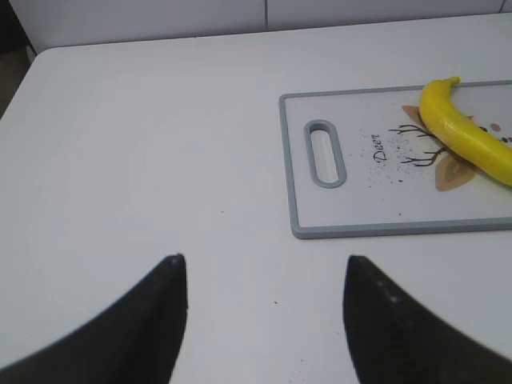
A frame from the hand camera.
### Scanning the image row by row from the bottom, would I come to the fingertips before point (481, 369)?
no

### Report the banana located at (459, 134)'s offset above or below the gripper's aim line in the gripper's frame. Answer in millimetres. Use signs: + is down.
32

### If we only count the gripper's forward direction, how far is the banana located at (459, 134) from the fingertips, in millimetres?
323

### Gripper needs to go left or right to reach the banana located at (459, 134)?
right

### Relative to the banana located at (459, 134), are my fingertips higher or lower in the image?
lower

